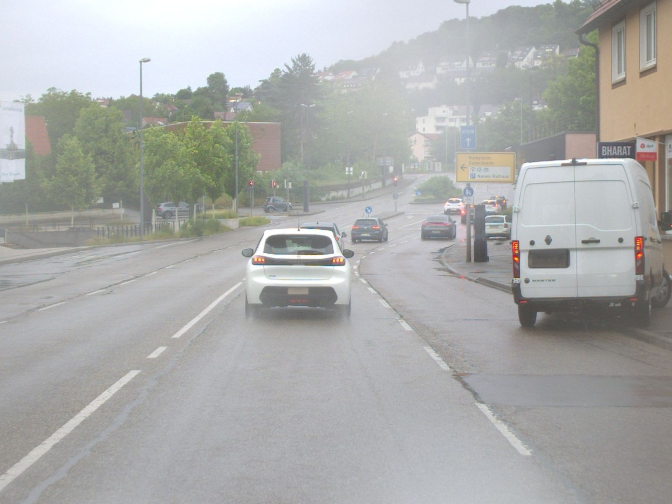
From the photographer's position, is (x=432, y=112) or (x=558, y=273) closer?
(x=558, y=273)

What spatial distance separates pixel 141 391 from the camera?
13517 mm

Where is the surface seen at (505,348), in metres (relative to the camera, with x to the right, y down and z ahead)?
(2.05, 1.16, 18.52)

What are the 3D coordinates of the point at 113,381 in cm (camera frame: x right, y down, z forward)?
(-213, 123, 1461)

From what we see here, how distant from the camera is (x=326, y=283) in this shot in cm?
2339

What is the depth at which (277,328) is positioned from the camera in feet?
69.5

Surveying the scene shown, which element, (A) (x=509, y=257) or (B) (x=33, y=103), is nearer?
(A) (x=509, y=257)

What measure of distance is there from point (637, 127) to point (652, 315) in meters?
18.1

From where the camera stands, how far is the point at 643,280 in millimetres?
22028

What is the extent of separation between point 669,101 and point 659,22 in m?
2.58

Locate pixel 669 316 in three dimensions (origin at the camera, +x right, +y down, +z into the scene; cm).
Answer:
(531, 101, 2431)

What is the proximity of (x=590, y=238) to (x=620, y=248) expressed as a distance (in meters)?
0.45

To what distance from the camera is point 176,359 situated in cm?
1669

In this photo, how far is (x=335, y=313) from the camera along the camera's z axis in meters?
23.3

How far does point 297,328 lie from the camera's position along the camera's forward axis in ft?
70.2

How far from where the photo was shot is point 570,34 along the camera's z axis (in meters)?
58.3

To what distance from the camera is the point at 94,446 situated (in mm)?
10397

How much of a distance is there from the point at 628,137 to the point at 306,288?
19295 millimetres

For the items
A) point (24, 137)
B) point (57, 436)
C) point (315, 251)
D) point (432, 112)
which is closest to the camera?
point (57, 436)

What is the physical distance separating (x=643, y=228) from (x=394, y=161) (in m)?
37.5

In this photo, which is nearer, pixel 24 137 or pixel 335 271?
pixel 335 271

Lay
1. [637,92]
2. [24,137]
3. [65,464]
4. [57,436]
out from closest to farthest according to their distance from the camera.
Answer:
[65,464] → [57,436] → [637,92] → [24,137]

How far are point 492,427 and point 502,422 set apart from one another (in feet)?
0.31
